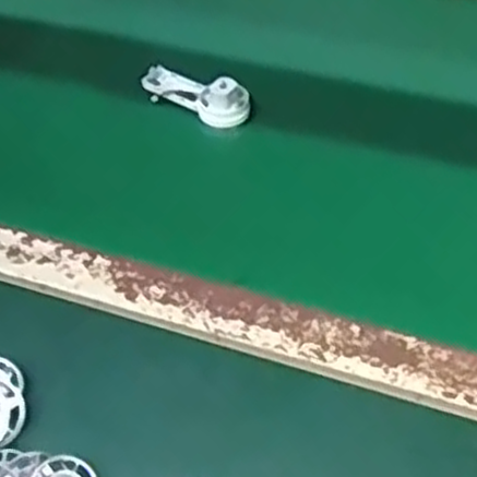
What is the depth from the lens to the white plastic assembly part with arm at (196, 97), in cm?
67.6
